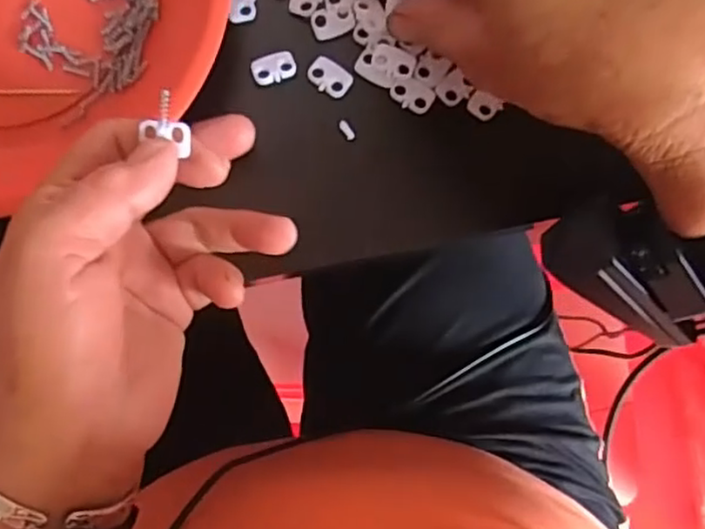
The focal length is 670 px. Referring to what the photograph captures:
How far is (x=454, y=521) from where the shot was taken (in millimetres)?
301

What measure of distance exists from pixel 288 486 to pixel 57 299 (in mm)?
172

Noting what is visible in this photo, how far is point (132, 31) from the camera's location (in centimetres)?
28.5

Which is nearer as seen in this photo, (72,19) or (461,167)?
(72,19)

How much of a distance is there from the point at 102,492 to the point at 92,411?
3.0 cm

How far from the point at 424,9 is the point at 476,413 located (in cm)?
23.4

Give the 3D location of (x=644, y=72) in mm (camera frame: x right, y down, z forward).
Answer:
(86, -57, 214)

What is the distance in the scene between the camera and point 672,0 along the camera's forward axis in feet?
0.697

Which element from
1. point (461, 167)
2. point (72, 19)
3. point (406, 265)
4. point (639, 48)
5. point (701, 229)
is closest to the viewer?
point (639, 48)

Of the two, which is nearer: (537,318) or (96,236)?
(96,236)

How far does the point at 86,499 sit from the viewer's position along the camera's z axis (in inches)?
7.99

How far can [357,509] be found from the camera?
30.3cm

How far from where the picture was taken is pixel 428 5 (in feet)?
0.881

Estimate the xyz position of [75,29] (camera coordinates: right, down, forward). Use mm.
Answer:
(-119, -100, 283)

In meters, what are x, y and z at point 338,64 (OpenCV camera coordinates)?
(-0.007, -0.085, 0.294)

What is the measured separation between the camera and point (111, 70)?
0.282 metres

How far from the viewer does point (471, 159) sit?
353 mm

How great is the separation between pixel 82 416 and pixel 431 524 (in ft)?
0.551

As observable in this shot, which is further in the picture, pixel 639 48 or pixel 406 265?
pixel 406 265

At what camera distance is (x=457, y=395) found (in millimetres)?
405

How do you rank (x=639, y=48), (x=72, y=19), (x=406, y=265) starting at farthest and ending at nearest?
(x=406, y=265), (x=72, y=19), (x=639, y=48)

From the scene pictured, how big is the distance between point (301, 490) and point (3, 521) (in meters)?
0.152

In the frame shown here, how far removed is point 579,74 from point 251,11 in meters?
0.146
